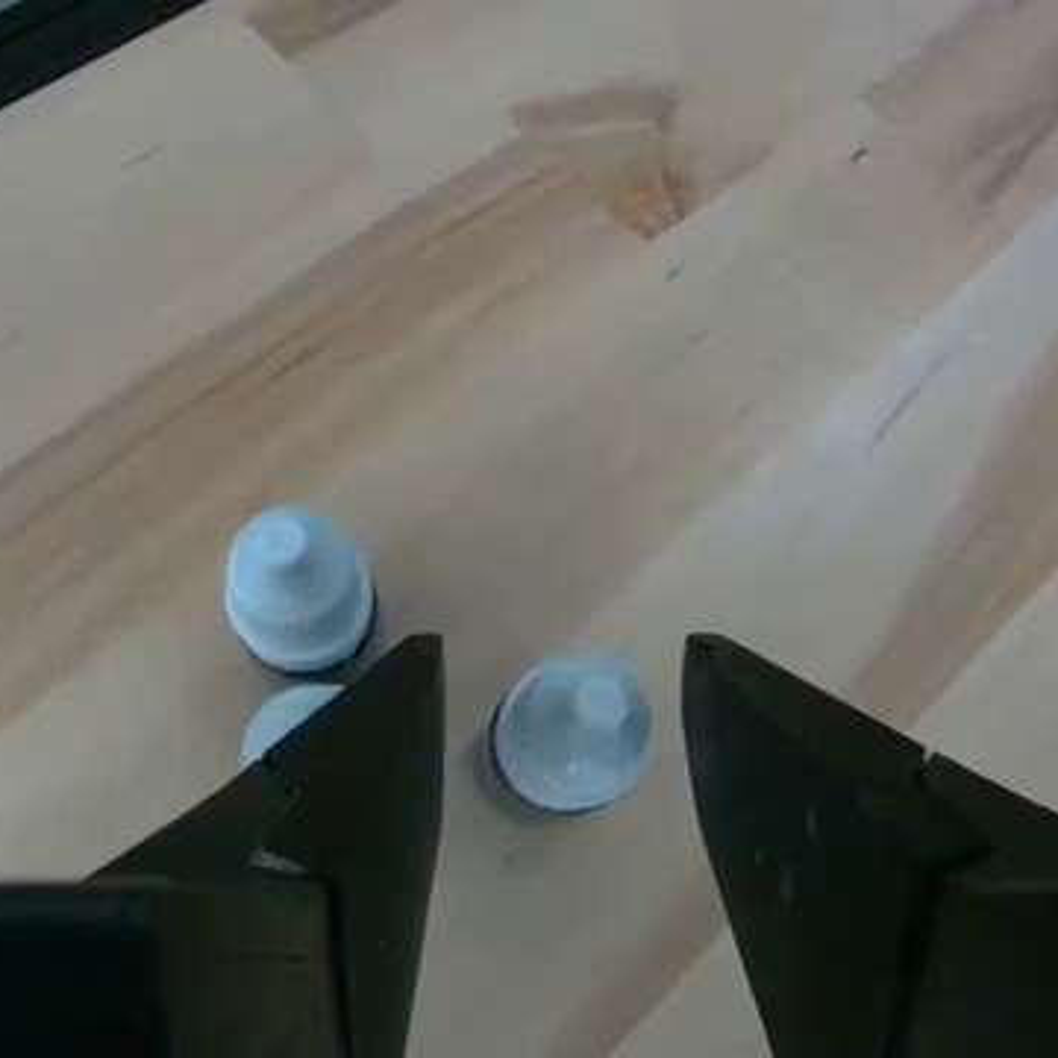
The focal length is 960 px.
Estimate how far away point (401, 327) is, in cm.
16.6
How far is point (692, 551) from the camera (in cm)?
15.6
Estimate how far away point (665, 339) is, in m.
0.17
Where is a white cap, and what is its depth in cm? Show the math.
Pixel: (574, 733)
Endpoints: (489, 733), (650, 733)
Size in the image = 650 − 489 = 161 px
True size ≈ 1.9 cm
Depth = focal length × true size ÷ size in the image = 960 × 1.9 ÷ 161 = 11.3 cm
